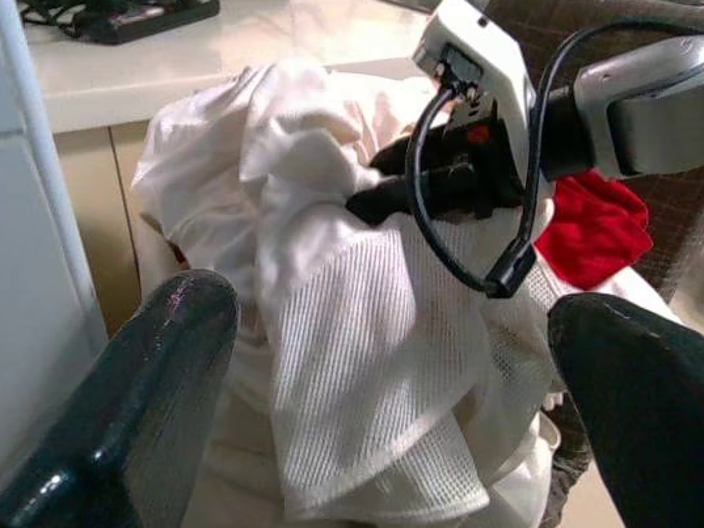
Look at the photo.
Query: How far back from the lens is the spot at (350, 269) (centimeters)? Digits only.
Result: 26.8
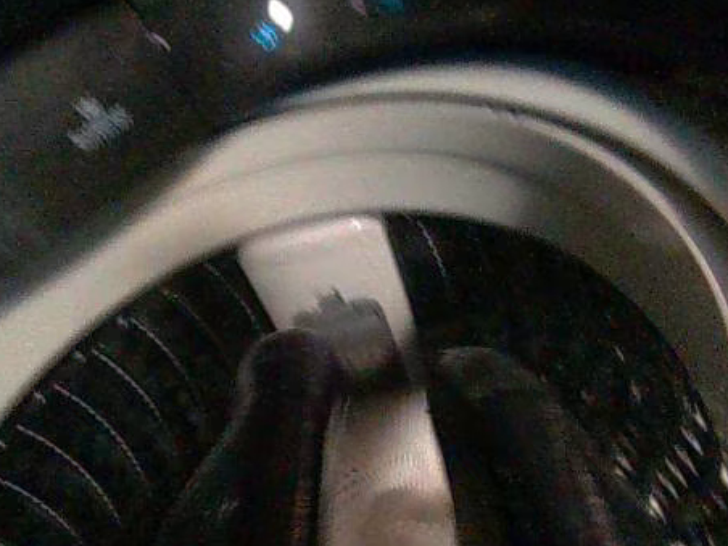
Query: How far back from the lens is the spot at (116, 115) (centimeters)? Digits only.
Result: 26.1
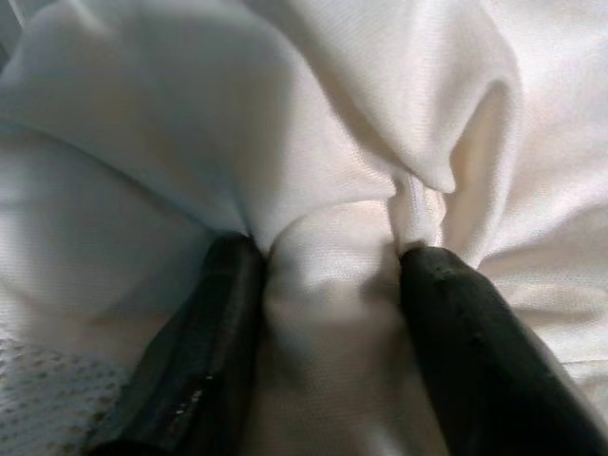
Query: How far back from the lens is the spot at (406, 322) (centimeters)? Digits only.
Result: 8.6
